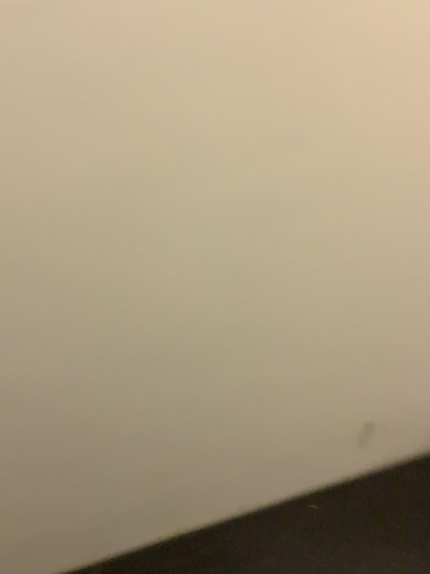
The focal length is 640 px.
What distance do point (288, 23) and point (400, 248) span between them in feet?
1.27

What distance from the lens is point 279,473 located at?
1212mm

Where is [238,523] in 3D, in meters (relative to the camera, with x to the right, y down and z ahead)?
(0.04, 0.46, 1.25)

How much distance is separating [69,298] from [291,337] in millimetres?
343

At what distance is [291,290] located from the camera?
85 centimetres

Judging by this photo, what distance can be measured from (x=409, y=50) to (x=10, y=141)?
1.35ft

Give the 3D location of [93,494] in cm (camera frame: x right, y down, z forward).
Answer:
(-20, 34, 105)

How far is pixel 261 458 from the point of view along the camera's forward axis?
1.15 metres

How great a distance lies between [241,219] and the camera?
29.2 inches

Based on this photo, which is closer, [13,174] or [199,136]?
[13,174]

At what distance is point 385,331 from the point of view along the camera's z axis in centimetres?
100

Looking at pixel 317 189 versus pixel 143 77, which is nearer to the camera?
pixel 143 77

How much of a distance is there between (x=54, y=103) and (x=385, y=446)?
0.98 metres

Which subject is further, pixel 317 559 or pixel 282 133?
pixel 317 559

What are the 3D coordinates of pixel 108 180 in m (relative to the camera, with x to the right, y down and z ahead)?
(-0.11, -0.11, 0.65)

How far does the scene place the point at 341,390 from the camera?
1.08 m

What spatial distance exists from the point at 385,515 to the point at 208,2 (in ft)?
3.37

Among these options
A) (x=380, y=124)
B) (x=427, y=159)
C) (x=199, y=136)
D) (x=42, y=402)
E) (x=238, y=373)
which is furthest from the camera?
(x=238, y=373)

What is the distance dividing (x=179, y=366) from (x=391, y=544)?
1.99 feet

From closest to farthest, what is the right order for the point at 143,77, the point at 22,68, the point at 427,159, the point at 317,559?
1. the point at 22,68
2. the point at 143,77
3. the point at 427,159
4. the point at 317,559

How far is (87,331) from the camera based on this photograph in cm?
79

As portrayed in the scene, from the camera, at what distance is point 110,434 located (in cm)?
95

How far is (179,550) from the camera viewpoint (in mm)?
1214
